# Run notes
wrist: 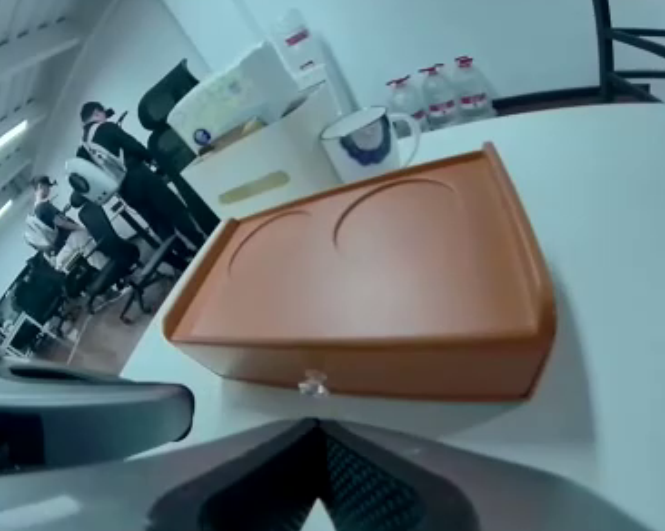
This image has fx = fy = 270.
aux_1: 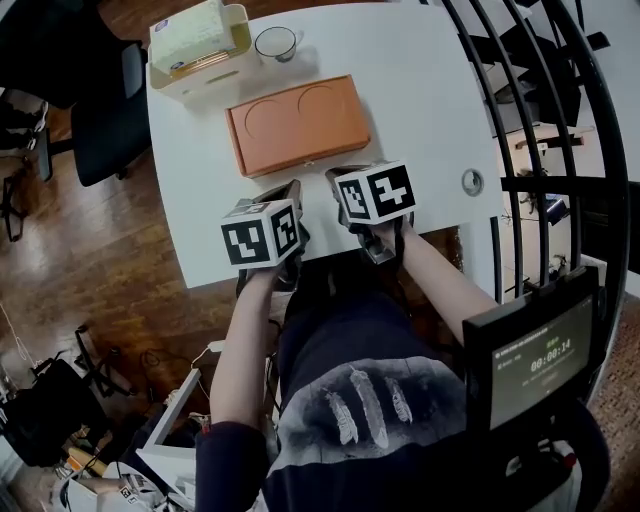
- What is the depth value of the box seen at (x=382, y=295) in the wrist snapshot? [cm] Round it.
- Looks like 14 cm.
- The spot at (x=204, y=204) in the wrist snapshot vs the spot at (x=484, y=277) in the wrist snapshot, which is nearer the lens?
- I'd say the spot at (x=484, y=277) in the wrist snapshot.
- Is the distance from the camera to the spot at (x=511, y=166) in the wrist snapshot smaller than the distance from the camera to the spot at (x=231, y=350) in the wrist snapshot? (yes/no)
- No.
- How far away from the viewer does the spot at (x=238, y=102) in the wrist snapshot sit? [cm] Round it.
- It's about 28 cm away.
